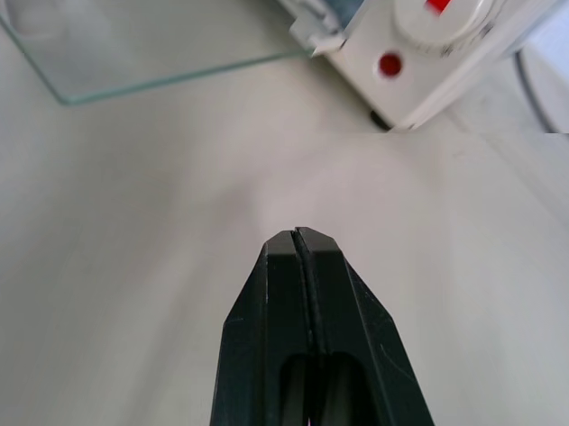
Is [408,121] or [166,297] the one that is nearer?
[166,297]

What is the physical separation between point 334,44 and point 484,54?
77mm

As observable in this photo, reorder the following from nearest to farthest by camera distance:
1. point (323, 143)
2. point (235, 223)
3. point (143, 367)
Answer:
1. point (143, 367)
2. point (235, 223)
3. point (323, 143)

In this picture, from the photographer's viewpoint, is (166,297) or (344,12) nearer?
(166,297)

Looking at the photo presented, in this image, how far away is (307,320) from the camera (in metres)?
0.062

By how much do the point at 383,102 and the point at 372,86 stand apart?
0.011 meters

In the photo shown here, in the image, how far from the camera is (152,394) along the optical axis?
0.107m

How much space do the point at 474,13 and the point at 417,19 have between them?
0.025m

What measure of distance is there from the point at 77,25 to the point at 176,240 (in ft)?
0.410

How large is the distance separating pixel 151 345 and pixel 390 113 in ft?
0.561

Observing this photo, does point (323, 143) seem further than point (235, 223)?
Yes

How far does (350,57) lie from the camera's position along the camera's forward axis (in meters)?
0.203

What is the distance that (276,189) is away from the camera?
174 millimetres

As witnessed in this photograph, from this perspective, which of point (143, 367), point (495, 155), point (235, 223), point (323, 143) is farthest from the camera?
point (495, 155)

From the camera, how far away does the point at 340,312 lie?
0.063 metres

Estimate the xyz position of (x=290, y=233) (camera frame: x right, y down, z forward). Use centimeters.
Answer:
(0.2, 0.5, 9.1)

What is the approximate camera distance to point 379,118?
24.3 cm

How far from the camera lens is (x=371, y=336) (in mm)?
61

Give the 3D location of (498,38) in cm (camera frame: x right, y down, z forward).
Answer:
(9.9, -8.1, 16.5)

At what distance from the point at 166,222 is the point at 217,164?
0.132 ft

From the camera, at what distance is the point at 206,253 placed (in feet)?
0.457

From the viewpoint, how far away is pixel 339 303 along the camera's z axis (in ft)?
0.211

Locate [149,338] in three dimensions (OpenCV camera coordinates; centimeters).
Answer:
(-4.5, 4.1, 11.6)
